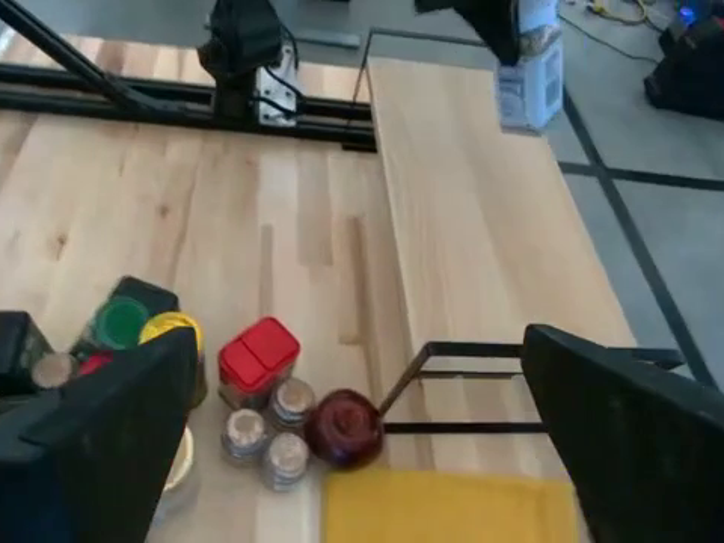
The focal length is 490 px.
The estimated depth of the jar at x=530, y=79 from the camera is 403 mm.
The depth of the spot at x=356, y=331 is 539 mm.
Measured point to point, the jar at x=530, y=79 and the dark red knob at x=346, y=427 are 319 mm apart.
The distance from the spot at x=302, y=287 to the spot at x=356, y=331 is 79 mm.
